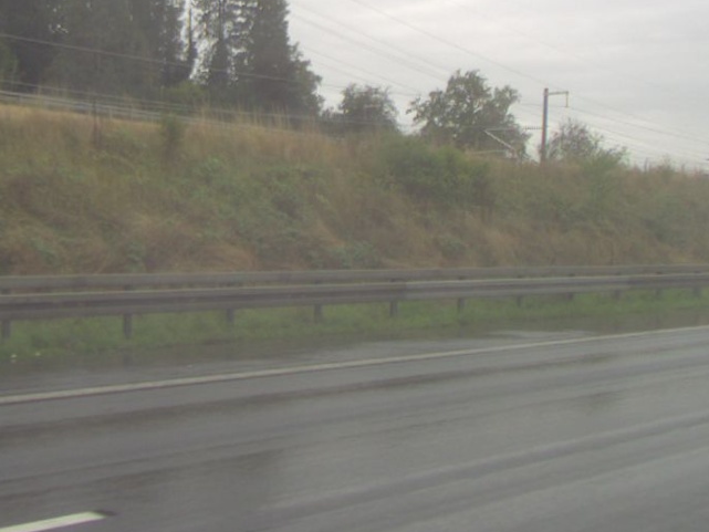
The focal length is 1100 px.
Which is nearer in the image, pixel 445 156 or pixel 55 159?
pixel 55 159

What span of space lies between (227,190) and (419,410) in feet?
48.7

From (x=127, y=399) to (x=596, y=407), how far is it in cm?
396

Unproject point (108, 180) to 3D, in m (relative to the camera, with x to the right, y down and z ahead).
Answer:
(-4.91, -1.63, 21.52)

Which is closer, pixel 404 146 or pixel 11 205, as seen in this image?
pixel 11 205

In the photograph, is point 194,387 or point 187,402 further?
point 194,387

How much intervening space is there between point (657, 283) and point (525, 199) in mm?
6322

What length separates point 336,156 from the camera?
97.1 feet

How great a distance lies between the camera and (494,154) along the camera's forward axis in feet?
120

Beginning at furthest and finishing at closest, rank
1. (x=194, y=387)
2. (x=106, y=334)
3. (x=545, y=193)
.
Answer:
(x=545, y=193), (x=106, y=334), (x=194, y=387)

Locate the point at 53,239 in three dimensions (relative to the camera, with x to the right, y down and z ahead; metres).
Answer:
(-5.10, -0.43, 18.13)

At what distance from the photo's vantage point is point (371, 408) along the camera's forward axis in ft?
29.9

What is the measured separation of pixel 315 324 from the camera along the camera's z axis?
17145mm

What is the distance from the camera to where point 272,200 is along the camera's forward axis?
23238mm

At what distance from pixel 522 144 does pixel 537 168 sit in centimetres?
91

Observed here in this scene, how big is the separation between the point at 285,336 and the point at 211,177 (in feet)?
29.1

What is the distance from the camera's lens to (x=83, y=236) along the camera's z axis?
18.8 m

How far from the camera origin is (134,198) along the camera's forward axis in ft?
70.5

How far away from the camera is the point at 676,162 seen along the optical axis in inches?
1988

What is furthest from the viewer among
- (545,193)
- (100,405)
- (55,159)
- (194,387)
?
(545,193)

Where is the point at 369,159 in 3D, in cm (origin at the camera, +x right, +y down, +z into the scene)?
(35, -275, 3012)

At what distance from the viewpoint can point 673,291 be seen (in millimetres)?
27450

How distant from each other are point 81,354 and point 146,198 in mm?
8036
